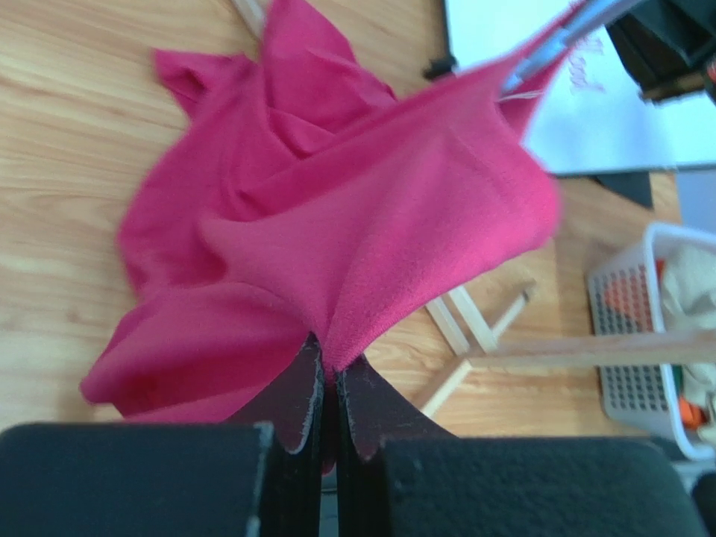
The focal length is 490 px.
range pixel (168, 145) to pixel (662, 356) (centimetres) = 40.2
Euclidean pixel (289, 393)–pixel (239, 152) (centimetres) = 31.9
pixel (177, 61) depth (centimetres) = 38.0
